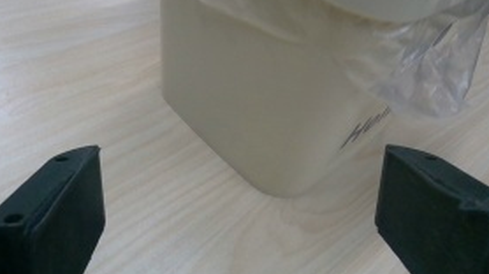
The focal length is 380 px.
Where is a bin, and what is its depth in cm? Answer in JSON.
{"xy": [322, 23], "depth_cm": 15.2}
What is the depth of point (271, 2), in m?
0.164
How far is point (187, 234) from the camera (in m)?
0.221
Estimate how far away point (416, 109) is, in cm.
18.9
